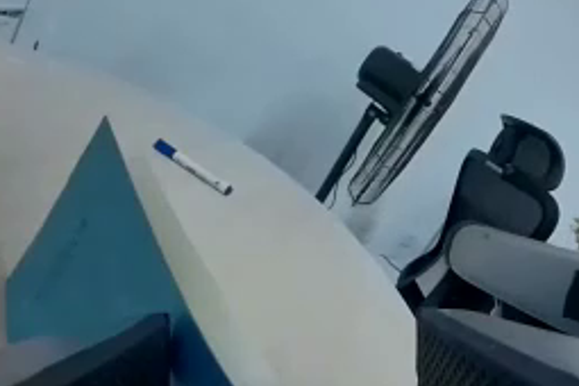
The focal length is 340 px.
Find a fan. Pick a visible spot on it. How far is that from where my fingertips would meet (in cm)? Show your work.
Where the fingertips would meet: pixel (327, 305), depth ≈ 11.0 cm
Fan: pixel (412, 101), depth ≈ 100.4 cm
Forward = object depth − fingertip depth = 100.4 − 11.0 = 89.4 cm
Right of the fingertips ≈ 31.8 cm
Down from the fingertips ≈ -19.8 cm
Straight-line distance = √(forward² + right² + down²) = √(89.4² + 31.8² + (-19.8)²) = 96.9 cm
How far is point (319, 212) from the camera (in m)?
0.65
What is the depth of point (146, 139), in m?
0.54
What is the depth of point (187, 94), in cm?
143.7
